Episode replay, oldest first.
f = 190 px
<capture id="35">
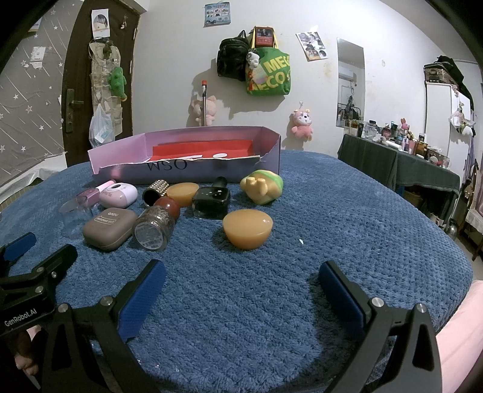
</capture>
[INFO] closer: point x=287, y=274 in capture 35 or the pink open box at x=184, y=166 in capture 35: Point x=287, y=274 in capture 35
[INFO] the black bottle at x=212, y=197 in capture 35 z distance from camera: 16.9 cm
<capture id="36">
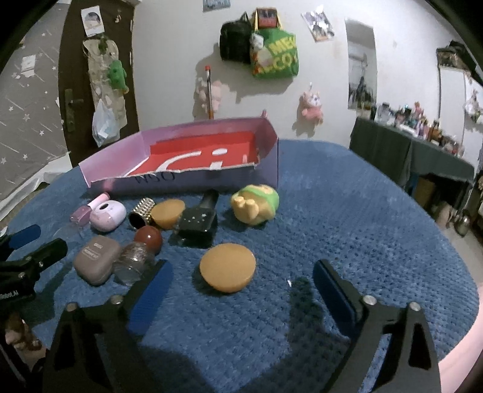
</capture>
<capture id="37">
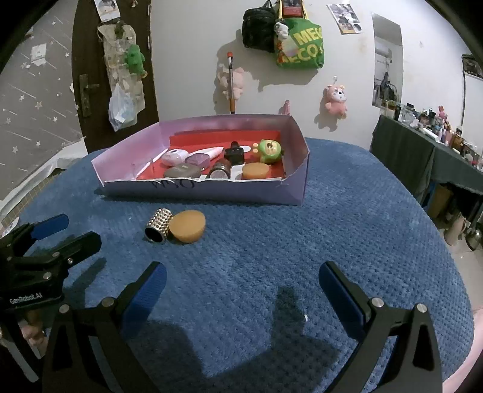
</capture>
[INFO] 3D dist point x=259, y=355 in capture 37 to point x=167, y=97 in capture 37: 165.8 cm
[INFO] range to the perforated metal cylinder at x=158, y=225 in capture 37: 16.7 cm
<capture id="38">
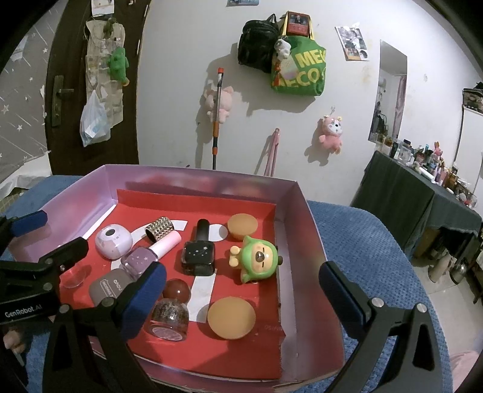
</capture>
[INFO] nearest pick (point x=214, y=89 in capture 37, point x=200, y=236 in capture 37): Point x=200, y=236 in capture 37
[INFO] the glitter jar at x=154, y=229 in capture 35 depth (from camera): 12.2 cm
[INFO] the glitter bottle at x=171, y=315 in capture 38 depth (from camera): 11.5 cm
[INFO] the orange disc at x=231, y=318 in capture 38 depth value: 12.7 cm
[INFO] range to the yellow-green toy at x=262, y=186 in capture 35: 18.0 cm
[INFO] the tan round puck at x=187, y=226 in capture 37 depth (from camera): 17.3 cm
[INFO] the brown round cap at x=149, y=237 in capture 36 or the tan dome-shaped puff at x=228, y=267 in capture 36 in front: The tan dome-shaped puff
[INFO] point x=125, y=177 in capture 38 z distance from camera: 25.4 cm
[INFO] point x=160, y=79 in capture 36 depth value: 109.6 cm
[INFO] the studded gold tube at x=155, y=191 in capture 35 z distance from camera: 17.9 cm
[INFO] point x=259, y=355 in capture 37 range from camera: 9.4 cm
